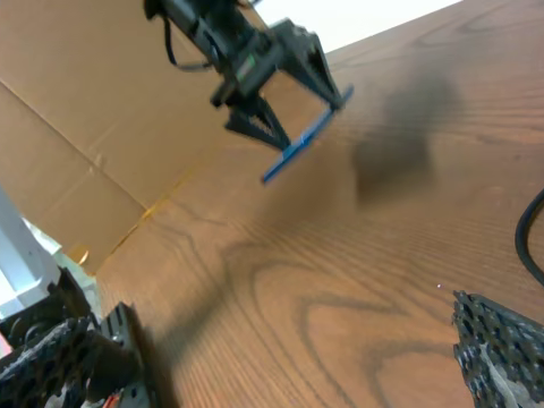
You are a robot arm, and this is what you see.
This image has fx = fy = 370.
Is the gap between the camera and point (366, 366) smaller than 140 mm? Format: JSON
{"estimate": false}
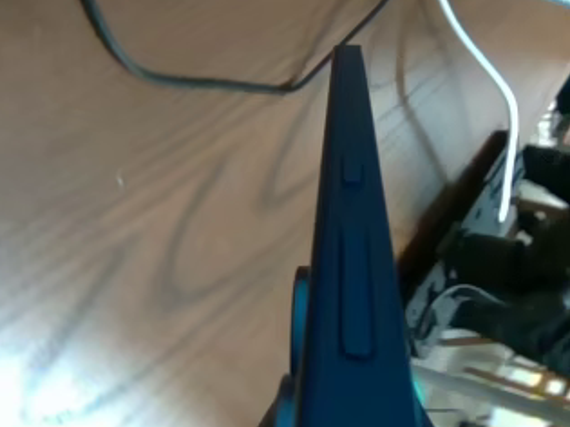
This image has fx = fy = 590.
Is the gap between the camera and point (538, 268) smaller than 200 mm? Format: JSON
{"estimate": false}
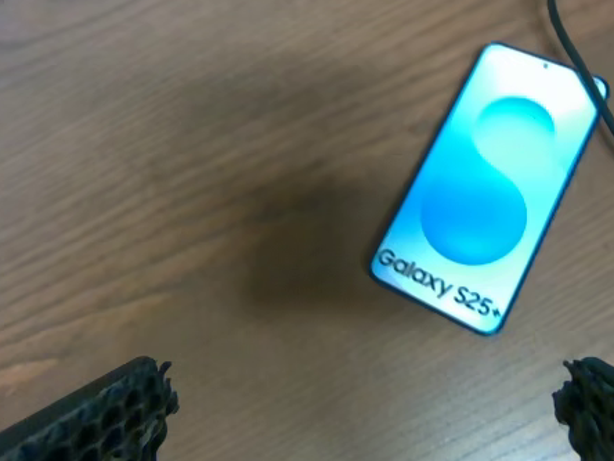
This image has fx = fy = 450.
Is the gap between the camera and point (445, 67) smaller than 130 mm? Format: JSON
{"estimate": false}
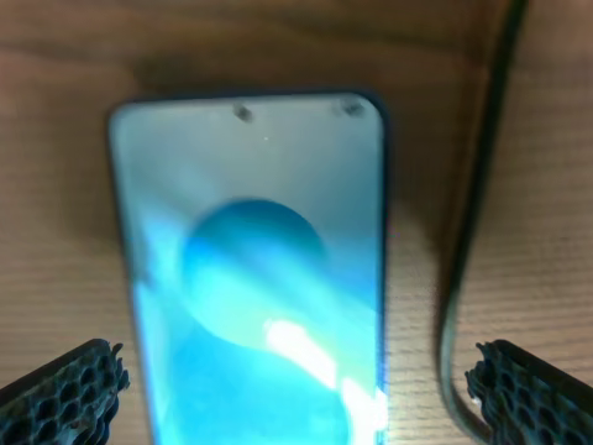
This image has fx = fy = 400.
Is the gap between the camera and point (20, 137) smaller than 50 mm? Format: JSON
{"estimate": false}
